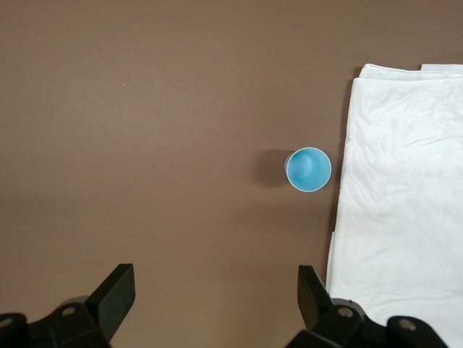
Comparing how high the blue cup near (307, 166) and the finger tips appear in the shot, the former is higher.
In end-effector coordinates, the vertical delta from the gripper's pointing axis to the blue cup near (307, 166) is 1.9 in up.
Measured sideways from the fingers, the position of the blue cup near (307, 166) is 6.1 in right.
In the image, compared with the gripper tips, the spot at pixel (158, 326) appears lower.
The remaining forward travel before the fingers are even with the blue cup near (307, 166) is 15.5 in.
